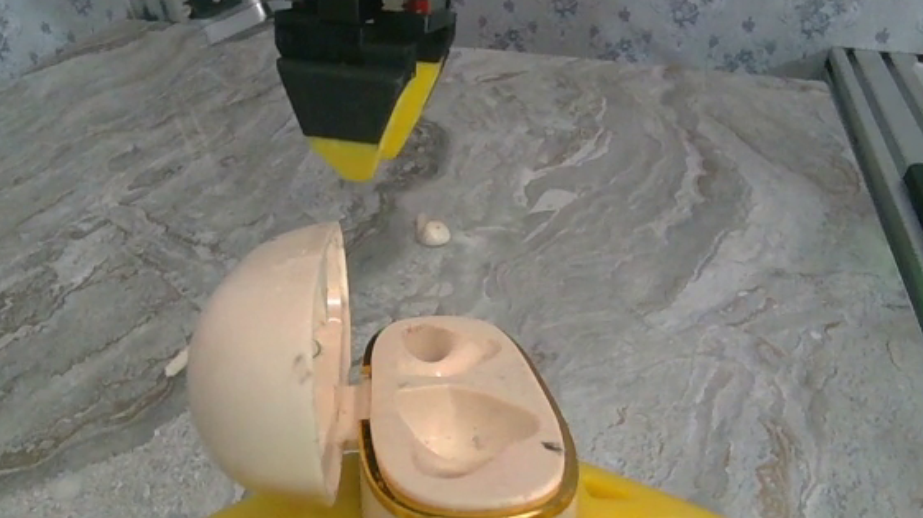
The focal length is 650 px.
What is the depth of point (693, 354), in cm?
32.0
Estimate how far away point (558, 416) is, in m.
0.070
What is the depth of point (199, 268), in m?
0.377
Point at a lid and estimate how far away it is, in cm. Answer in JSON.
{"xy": [270, 341], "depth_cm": 6.2}
